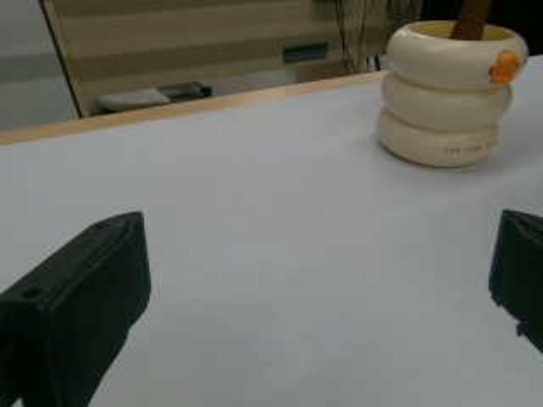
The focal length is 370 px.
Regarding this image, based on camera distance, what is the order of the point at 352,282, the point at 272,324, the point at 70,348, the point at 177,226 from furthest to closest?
the point at 177,226 > the point at 352,282 > the point at 272,324 > the point at 70,348

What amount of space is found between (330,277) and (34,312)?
0.170m

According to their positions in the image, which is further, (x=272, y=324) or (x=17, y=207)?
(x=17, y=207)

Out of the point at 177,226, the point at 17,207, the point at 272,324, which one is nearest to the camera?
the point at 272,324

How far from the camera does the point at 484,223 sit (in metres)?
0.246

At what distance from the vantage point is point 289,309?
0.631 ft

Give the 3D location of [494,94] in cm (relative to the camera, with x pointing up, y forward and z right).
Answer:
(8.1, 26.8, 16.6)

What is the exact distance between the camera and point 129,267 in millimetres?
81

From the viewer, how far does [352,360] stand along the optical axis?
0.168 metres

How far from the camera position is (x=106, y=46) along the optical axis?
124.3cm

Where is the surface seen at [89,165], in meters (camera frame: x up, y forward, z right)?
(0.033, 0.320, -0.157)

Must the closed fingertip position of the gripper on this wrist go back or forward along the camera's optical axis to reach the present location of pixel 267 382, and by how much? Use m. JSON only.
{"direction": "forward", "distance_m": 0.047}

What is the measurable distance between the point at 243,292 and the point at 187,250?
0.167 ft

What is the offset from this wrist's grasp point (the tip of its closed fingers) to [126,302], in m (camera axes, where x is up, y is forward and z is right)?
(-0.014, -0.034, -0.043)

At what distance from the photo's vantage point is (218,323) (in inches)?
7.36

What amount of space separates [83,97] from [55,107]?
0.099 metres

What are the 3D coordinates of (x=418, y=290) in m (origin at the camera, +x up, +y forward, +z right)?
(-0.048, 0.201, 0.081)

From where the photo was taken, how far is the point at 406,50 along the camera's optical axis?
0.896 ft

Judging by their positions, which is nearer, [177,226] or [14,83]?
[177,226]

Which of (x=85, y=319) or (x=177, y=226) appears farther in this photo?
(x=177, y=226)

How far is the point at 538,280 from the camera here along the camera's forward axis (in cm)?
7.5

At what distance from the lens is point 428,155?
11.63 inches

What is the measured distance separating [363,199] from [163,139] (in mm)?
202

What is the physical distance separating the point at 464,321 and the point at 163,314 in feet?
0.504

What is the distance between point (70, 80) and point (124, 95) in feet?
1.915

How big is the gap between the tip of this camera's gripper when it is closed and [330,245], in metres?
0.122

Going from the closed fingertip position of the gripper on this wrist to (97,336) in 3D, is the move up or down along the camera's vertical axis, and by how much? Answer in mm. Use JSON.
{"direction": "down", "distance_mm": 18}
